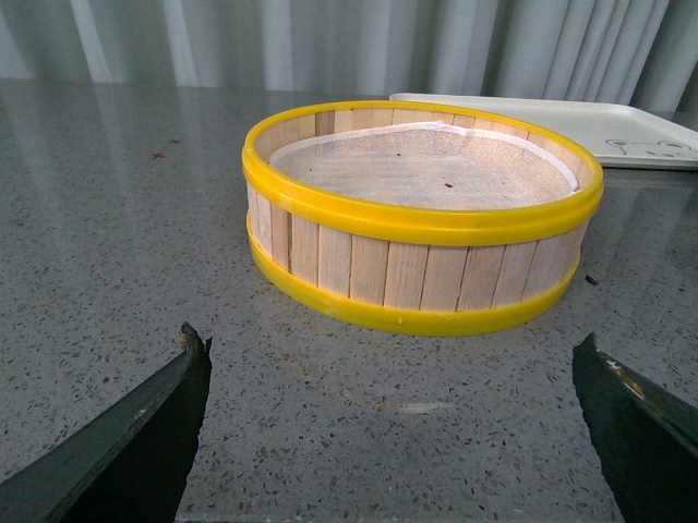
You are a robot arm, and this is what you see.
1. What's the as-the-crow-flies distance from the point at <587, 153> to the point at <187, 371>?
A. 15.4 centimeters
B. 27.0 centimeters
B
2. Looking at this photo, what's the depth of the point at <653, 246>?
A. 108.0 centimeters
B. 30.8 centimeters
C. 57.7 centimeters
B
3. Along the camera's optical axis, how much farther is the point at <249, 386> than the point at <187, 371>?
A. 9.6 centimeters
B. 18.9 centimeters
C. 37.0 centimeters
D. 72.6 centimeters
A
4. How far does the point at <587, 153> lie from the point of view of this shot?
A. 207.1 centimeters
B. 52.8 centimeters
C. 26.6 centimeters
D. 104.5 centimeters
C
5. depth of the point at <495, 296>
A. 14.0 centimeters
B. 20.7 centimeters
B
